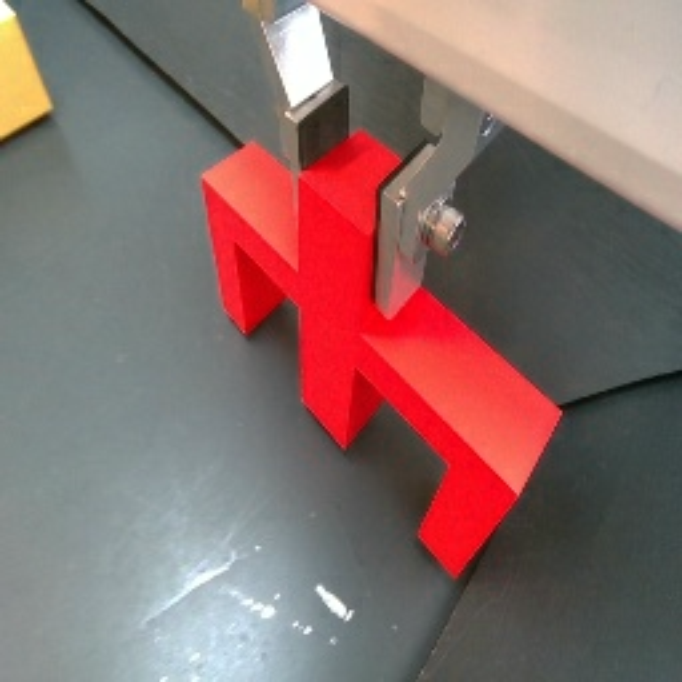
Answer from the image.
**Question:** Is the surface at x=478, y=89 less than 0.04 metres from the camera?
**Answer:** no

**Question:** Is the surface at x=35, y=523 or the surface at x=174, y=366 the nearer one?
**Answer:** the surface at x=35, y=523

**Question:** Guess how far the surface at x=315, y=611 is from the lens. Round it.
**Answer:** approximately 0.18 metres

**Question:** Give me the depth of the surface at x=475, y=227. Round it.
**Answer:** approximately 0.22 metres

